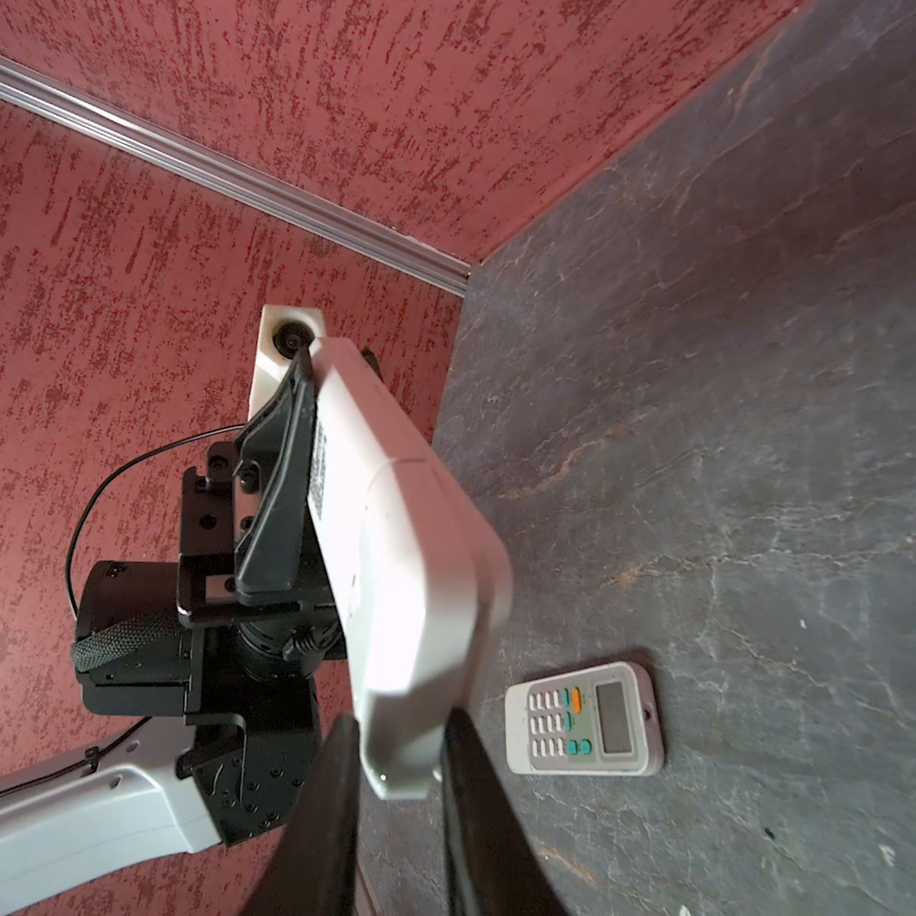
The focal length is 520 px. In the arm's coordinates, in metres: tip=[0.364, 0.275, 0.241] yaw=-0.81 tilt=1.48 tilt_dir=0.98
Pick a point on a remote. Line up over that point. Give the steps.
Remote: at (582, 727)
Spot straight below the gripper: (386, 739)
Offset right in the picture ≈ -0.172 m (measured in the arm's xy plane; from this camera angle, the point appears right of the landing spot)
Offset up in the picture ≈ 0.100 m
Picture right, in the arm's axes = (cos(yaw), sin(yaw)) = (cos(-0.81), sin(-0.81)) = (0.689, -0.724)
Picture up, in the arm's axes = (-sin(yaw), cos(yaw)) = (0.724, 0.689)
Move = offset right · picture right + offset up · picture up = -0.172 · (0.689, -0.724) + 0.100 · (0.724, 0.689) = (-0.046, 0.193) m
Goal = tip + move = (0.364, 0.275) + (-0.046, 0.193) = (0.318, 0.468) m
Distance to move = √((-0.046)² + 0.193²) = 0.198 m
Lined up already (within 0.02 m)? 0.198 ≥ 0.02, so no
